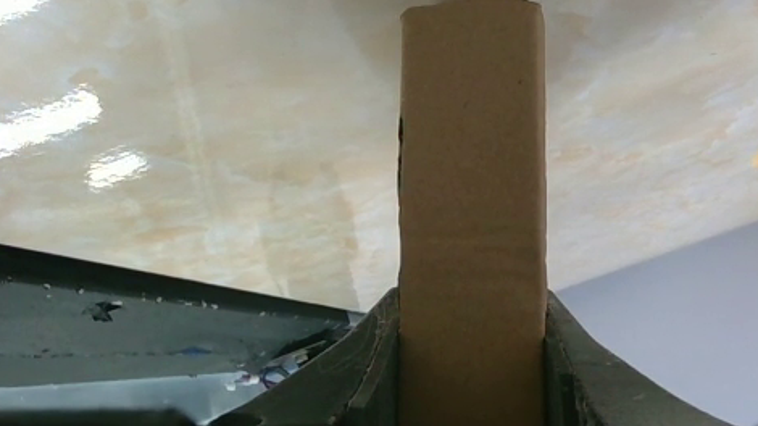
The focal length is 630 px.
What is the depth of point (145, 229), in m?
0.21
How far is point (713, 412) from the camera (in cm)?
80.8
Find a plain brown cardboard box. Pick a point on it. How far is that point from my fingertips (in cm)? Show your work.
Where the fingertips would meet: at (471, 301), depth ≈ 14.9 cm
Plain brown cardboard box: at (471, 186), depth ≈ 11.4 cm
Forward = object depth - fingertip depth = 11.4 - 14.9 = -3.5 cm
Right of the fingertips ≈ 0.0 cm
Down from the fingertips ≈ -2.5 cm
Distance = √(forward² + right² + down²) = √((-3.5)² + 0.0² + (-2.5)²) = 4.3 cm
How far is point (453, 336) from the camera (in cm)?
11.3
